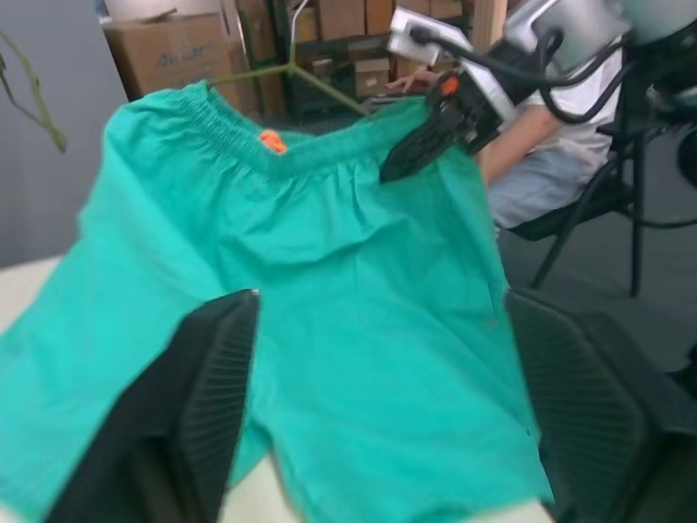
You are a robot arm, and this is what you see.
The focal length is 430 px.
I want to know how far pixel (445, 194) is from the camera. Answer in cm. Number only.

32.6

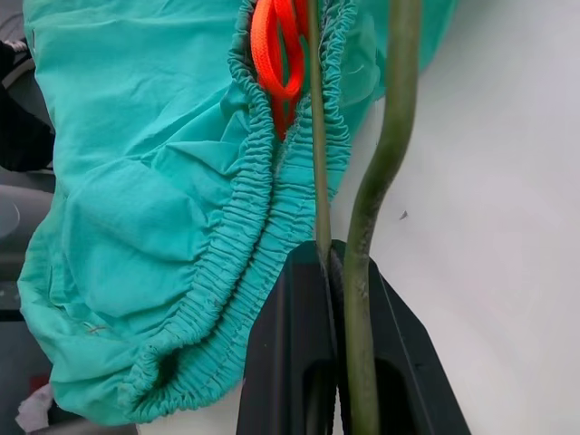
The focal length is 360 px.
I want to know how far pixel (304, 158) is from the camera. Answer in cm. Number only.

10.3

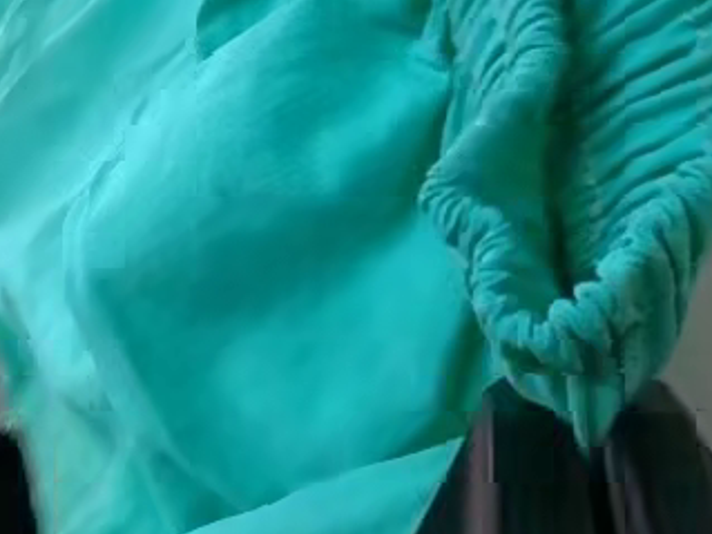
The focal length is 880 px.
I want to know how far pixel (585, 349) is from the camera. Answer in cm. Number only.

7.0

